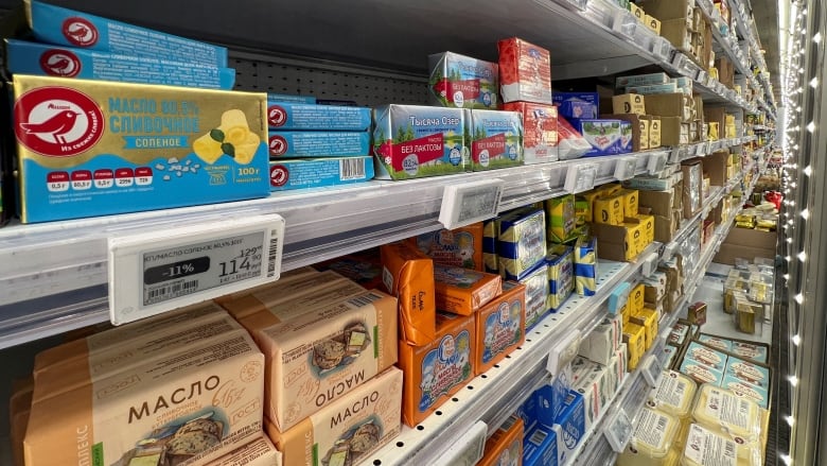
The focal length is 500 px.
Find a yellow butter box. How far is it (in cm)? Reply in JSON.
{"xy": [135, 147], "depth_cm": 21.5}
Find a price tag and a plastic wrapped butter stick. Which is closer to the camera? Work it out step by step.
Price tag: at (191, 264), depth ~ 20.6 cm
Plastic wrapped butter stick: at (411, 291), depth ~ 34.0 cm
Compare the depths: 20.6 < 34.0
Closer: price tag
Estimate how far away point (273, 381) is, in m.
0.280
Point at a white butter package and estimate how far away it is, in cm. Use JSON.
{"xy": [727, 414], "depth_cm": 88.4}
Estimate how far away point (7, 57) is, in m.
0.201
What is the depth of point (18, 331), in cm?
18.0
